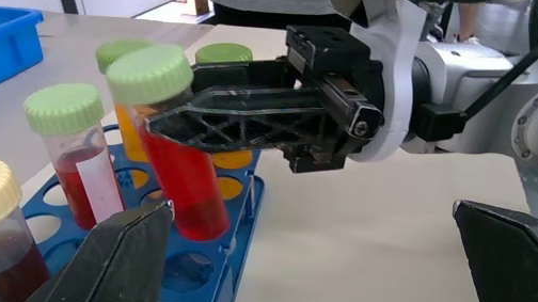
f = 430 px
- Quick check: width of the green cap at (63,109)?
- I'd put it at 33 mm.
